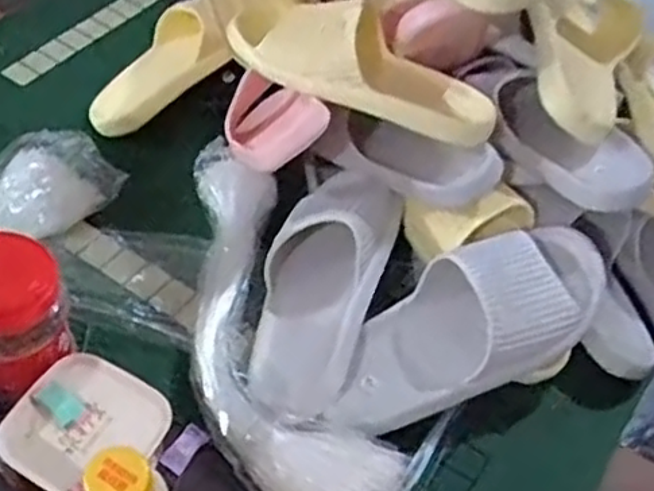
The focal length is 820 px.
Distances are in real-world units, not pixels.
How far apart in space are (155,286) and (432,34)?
36.7cm

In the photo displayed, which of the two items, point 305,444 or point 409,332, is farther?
point 409,332

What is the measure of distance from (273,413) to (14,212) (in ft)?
1.046

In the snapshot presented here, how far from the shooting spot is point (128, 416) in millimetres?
616

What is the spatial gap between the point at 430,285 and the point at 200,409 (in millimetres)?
235

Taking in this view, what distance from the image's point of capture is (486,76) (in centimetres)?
83.4

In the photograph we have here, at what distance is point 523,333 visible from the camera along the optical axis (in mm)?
699

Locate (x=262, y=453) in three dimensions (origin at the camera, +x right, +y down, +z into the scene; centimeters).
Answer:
(-5.1, 16.6, 64.5)

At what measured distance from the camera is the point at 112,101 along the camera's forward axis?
90.1cm

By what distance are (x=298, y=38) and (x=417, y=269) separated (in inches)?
9.59

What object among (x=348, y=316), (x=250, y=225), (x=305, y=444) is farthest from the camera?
(x=250, y=225)

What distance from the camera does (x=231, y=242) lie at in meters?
0.786

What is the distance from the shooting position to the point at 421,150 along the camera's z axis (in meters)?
0.768

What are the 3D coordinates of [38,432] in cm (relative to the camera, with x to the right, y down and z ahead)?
(-21.8, 14.1, 60.3)

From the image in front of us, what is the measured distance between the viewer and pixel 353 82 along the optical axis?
0.737 meters

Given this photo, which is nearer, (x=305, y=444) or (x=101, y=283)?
(x=305, y=444)

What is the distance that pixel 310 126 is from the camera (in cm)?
75.9

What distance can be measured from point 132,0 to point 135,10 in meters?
0.021

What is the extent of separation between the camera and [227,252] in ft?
2.542

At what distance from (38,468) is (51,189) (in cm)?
29.0

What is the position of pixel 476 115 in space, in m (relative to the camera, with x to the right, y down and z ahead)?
(0.130, -0.113, 0.748)

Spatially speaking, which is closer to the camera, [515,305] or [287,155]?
[515,305]

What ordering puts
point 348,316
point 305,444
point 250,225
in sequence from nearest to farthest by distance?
point 305,444, point 348,316, point 250,225
